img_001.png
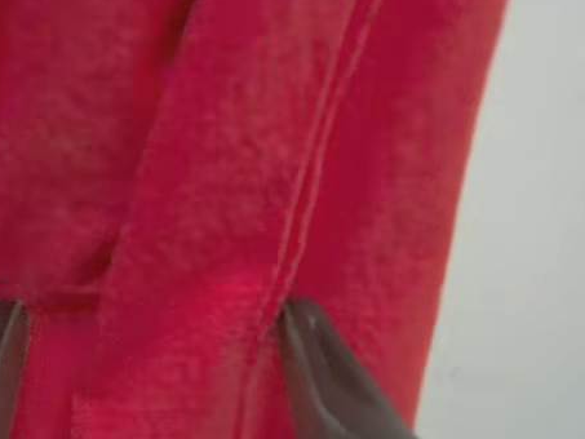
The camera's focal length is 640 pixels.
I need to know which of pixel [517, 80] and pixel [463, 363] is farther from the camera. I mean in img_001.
pixel [463, 363]
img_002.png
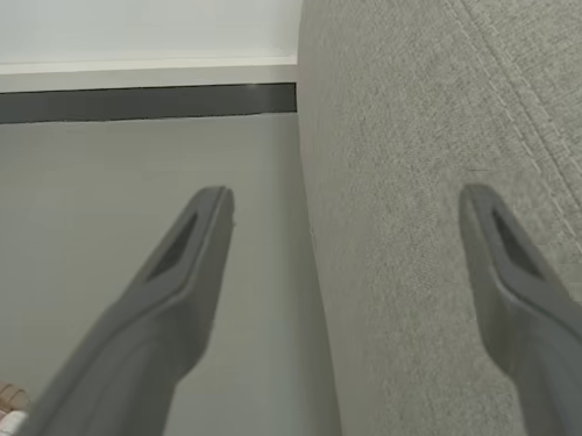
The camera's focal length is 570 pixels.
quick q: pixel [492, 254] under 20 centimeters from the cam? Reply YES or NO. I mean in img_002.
YES
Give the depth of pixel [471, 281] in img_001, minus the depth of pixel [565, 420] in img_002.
53.5 centimeters
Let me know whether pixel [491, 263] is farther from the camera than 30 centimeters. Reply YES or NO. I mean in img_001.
YES
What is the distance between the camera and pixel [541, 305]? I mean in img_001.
approx. 57.5 centimeters
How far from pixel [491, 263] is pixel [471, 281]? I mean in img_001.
approx. 2.3 centimeters
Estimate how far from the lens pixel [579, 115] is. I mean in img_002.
approx. 13.3 centimeters
